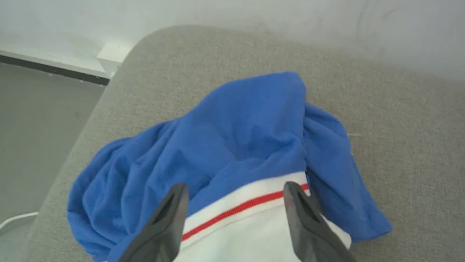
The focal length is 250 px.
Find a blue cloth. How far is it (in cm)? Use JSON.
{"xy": [254, 136], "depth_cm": 21.7}
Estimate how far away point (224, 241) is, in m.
0.161
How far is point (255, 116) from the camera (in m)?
0.227
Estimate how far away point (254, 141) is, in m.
0.216
